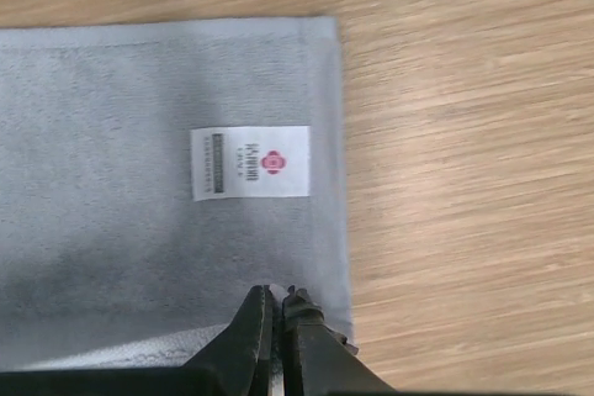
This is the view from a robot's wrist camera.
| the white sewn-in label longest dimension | 4.8 centimetres |
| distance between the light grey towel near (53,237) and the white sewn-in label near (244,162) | 8.9 centimetres |
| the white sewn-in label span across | 2.9 centimetres |
